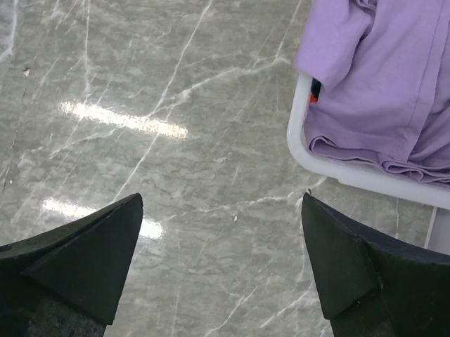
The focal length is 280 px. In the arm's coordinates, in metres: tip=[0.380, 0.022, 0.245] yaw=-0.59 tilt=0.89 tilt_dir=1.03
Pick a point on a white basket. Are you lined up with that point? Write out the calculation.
White basket: at (364, 177)
Spot straight below the gripper: (237, 182)
Error right in the picture ≈ 0.130 m
Error up in the picture ≈ 0.010 m
Picture right, in the arm's axes = (cos(yaw), sin(yaw)) = (cos(-0.59), sin(-0.59)) = (0.831, -0.556)
Picture up, in the arm's axes = (-sin(yaw), cos(yaw)) = (0.556, 0.831)
Move = error right × picture right + error up × picture up = 0.130 × (0.831, -0.556) + 0.010 × (0.556, 0.831) = (0.114, -0.064) m
Goal = tip + move = (0.380, 0.022) + (0.114, -0.064) = (0.494, -0.042) m
Distance to move = √(0.114² + (-0.064)²) = 0.131 m
Lined up (within 0.02 m)? 0.131 ≥ 0.02, so no
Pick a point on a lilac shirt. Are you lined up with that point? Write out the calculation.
Lilac shirt: at (377, 54)
Spot straight below the gripper: (237, 182)
Error right in the picture ≈ 0.137 m
Error up in the picture ≈ 0.128 m
Picture right, in the arm's axes = (cos(yaw), sin(yaw)) = (cos(-0.59), sin(-0.59)) = (0.831, -0.556)
Picture up, in the arm's axes = (-sin(yaw), cos(yaw)) = (0.556, 0.831)
Move = error right × picture right + error up × picture up = 0.137 × (0.831, -0.556) + 0.128 × (0.556, 0.831) = (0.185, 0.030) m
Goal = tip + move = (0.380, 0.022) + (0.185, 0.030) = (0.565, 0.052) m
Distance to move = √(0.185² + 0.030²) = 0.187 m
Lined up (within 0.02 m)? 0.187 ≥ 0.02, so no
